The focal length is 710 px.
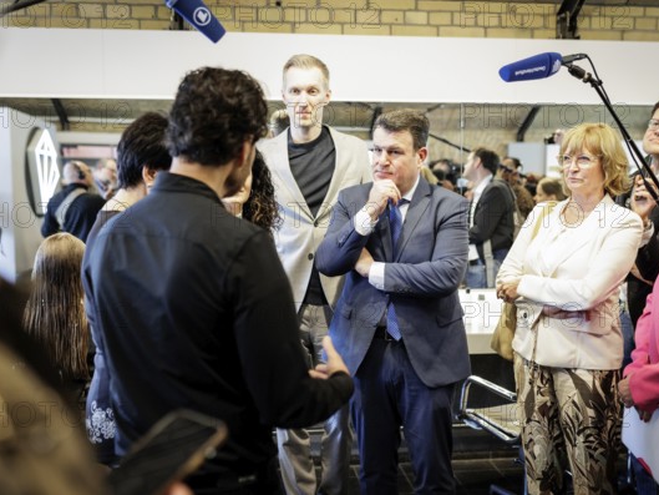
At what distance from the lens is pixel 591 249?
253 cm

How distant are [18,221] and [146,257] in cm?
323

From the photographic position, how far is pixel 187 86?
1.47m

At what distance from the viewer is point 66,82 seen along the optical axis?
4.33 m

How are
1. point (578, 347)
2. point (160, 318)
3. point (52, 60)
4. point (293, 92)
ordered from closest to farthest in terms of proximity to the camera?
point (160, 318) < point (578, 347) < point (293, 92) < point (52, 60)

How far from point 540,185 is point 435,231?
2.30 m

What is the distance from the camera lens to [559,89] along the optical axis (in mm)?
4556

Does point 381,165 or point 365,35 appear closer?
point 381,165

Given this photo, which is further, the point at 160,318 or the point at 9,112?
the point at 9,112

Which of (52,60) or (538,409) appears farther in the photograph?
(52,60)

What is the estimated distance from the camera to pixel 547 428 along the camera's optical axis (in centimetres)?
260

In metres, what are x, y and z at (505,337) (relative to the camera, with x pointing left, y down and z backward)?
(-0.73, 0.37, -2.98)

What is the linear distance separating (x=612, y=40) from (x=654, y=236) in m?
2.53

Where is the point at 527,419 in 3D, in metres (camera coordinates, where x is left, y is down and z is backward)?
(-0.73, 0.64, -2.64)

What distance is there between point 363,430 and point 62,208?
266 cm

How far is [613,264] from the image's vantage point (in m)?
2.45

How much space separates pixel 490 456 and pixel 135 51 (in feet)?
10.5

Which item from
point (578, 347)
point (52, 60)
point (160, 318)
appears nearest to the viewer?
point (160, 318)

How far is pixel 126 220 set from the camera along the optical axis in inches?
58.1

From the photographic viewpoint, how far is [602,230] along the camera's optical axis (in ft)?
8.28

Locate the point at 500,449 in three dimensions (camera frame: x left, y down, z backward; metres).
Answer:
(-0.99, 1.18, -4.16)

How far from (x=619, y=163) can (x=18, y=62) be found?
346cm

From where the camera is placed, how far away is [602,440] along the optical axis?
2.49 meters
